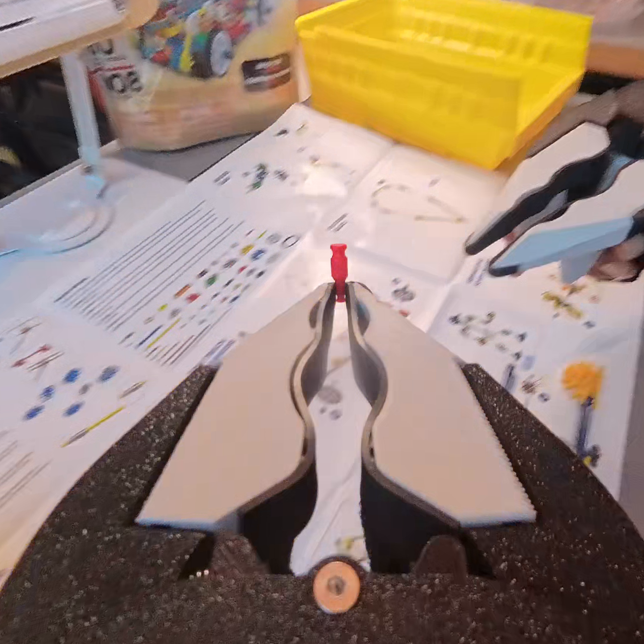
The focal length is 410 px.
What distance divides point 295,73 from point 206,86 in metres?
0.114

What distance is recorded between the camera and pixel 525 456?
7.2 cm

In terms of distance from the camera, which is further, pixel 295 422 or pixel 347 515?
pixel 347 515

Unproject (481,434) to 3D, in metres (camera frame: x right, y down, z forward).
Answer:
(0.032, 0.022, 0.077)

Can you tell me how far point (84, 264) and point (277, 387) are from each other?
34.8 cm

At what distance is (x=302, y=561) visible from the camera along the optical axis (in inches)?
8.41

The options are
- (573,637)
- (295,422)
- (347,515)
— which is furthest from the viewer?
(347,515)

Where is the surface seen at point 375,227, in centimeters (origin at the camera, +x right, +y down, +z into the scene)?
(5.5, -9.1, 39.2)

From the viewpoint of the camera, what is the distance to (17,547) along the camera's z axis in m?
0.227

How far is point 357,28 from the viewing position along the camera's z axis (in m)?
0.561

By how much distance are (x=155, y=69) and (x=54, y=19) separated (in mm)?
181

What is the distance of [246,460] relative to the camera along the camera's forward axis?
7.4 centimetres

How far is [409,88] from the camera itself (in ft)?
1.453

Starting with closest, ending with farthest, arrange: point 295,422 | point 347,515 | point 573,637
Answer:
1. point 573,637
2. point 295,422
3. point 347,515

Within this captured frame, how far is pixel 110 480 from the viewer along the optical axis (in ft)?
0.236

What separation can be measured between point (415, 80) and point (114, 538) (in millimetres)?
488

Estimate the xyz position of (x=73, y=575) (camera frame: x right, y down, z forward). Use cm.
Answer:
(-3.4, 3.6, 5.9)

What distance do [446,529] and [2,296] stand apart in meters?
0.407

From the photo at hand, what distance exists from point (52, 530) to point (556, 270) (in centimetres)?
38.2

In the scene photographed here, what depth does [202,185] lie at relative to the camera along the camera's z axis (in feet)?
1.429

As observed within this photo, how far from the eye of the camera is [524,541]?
59 mm

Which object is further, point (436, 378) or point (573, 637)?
point (436, 378)
